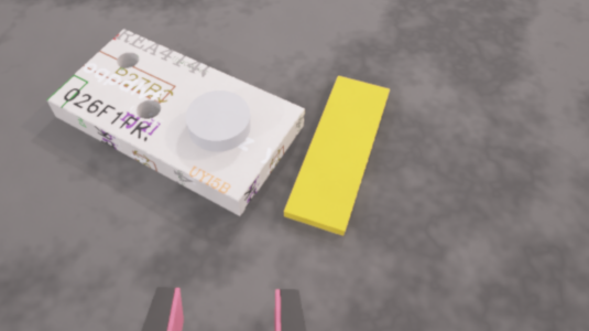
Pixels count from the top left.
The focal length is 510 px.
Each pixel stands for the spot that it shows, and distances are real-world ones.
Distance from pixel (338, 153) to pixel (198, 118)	74 millimetres
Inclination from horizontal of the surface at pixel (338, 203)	0 deg
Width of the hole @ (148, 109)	13 millimetres
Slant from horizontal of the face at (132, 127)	0 deg
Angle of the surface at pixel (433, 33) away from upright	90 deg
